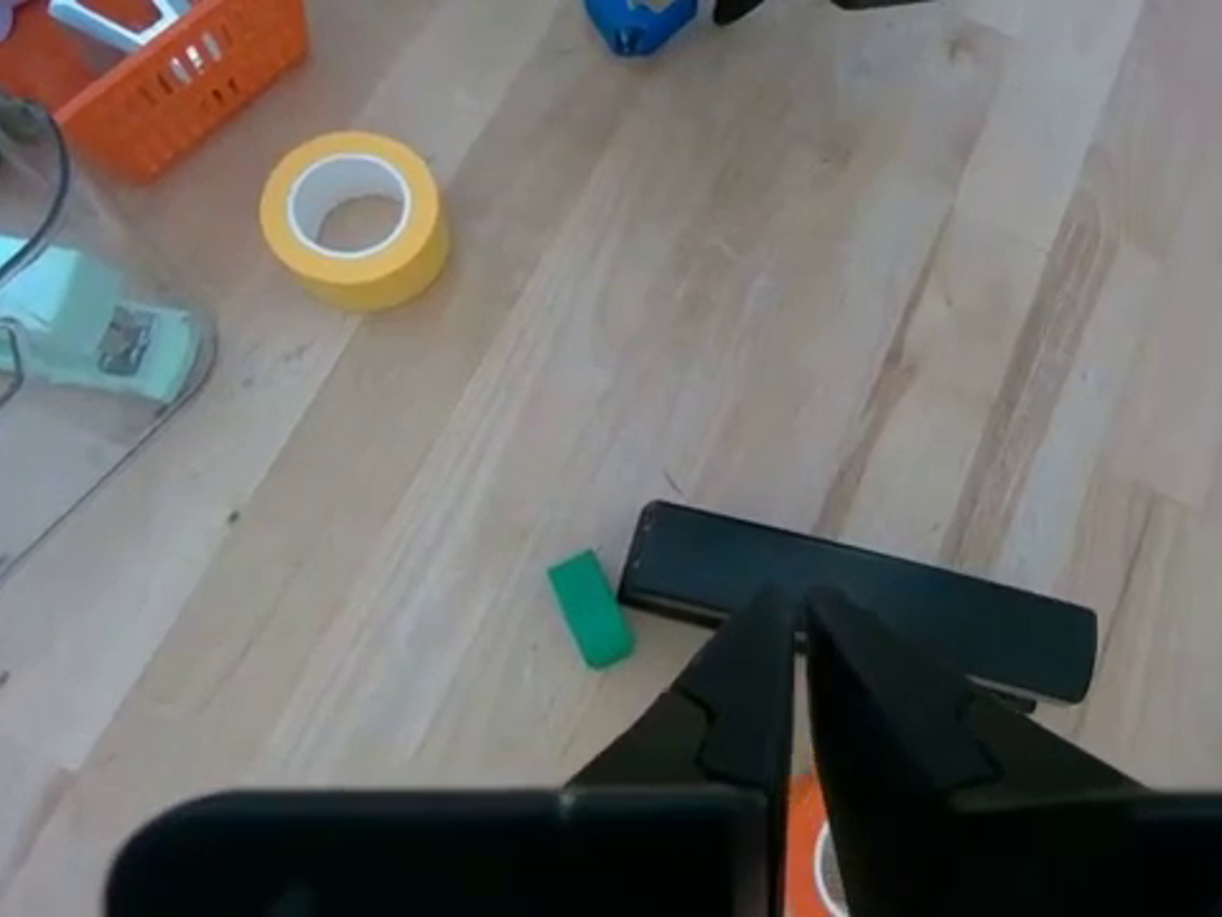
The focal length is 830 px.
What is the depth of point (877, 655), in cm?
8.3
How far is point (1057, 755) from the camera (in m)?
0.063
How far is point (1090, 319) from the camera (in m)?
0.344
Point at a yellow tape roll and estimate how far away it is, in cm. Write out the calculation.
Pixel: (350, 164)
Endpoints: (293, 152), (427, 286)
Apparent span = √((427 − 293)² + (286 − 152)²) = 190 px
True span ≈ 6.6 cm
Depth = focal length × true span ÷ apparent span = 830 × 6.6 ÷ 190 = 28.8 cm
